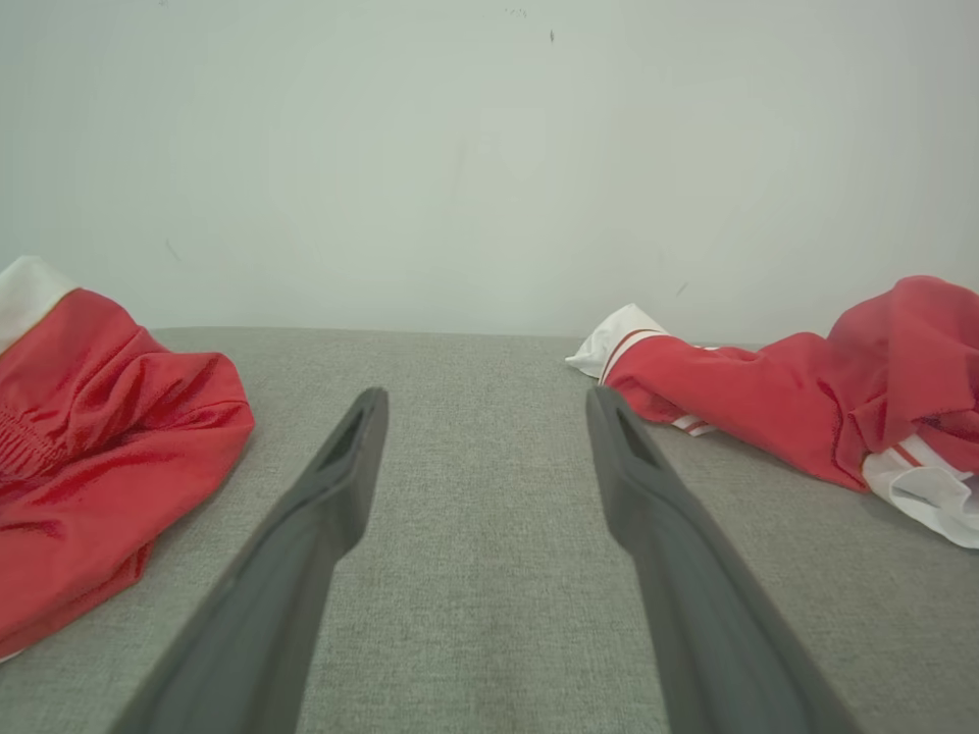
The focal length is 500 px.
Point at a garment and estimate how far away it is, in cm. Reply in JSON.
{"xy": [913, 406], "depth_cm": 23.9}
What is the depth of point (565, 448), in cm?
28.8
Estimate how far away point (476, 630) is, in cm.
19.6
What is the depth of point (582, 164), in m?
0.52
